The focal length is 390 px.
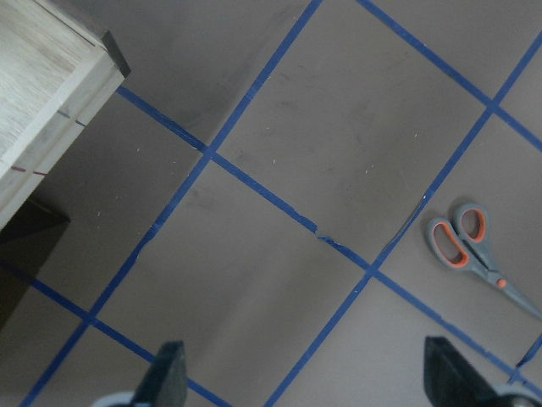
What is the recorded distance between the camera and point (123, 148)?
0.440 metres

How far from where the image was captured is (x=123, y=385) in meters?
0.468

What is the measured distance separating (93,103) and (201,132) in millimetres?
138

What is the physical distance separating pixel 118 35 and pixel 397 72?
31.3 cm

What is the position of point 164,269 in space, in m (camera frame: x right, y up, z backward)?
(-0.125, -0.075, -0.457)

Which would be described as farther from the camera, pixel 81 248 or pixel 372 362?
pixel 372 362

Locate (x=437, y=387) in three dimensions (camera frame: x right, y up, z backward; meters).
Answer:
(0.056, -0.062, -0.133)

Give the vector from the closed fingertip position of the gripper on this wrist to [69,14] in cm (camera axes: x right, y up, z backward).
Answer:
(-15.0, 18.8, -10.7)

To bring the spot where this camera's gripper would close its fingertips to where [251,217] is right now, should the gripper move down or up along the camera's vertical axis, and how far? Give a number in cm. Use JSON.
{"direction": "up", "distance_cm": 4.3}

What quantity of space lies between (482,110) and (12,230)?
508 mm

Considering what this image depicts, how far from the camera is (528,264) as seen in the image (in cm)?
48.4

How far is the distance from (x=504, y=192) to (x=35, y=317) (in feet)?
1.876

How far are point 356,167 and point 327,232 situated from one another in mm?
84

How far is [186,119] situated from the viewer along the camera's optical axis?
0.441 meters

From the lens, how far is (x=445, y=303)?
1.584 ft

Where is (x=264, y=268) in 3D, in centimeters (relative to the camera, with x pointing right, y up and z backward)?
(-0.9, -7.5, -46.5)

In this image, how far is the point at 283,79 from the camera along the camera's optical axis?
44.3 centimetres

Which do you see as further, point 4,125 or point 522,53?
point 522,53

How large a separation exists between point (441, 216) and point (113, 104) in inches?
15.74

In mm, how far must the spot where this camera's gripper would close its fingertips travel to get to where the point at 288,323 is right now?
324

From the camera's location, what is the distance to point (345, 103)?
0.450 metres

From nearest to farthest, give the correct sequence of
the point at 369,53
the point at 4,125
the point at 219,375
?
the point at 4,125 < the point at 369,53 < the point at 219,375

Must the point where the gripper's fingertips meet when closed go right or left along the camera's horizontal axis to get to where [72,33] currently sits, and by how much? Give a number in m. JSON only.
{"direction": "left", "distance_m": 0.164}

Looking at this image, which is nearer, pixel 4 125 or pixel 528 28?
pixel 4 125

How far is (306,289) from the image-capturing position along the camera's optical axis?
470 millimetres

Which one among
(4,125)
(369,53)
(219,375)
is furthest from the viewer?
(219,375)

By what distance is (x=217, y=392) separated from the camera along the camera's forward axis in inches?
18.77
